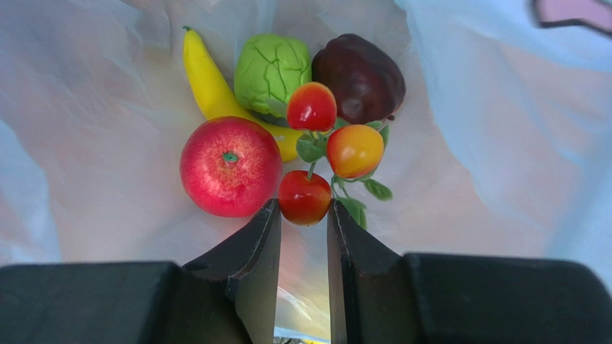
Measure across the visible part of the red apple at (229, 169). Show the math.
Physical size ≈ 7.4 cm
Opposite edges: (211, 214), (249, 120)
Apparent size = √((249 − 211)² + (214 − 120)²) = 101 px
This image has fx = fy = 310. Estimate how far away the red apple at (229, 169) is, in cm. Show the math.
Depth = focal length × physical size / apparent size = 310 × 7.4 / 101 = 22.7 cm
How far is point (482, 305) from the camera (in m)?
0.03
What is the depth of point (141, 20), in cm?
29.9
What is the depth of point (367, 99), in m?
0.24
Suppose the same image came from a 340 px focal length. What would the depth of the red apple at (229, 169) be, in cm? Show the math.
Depth = focal length × physical size / apparent size = 340 × 7.4 / 101 = 24.9 cm
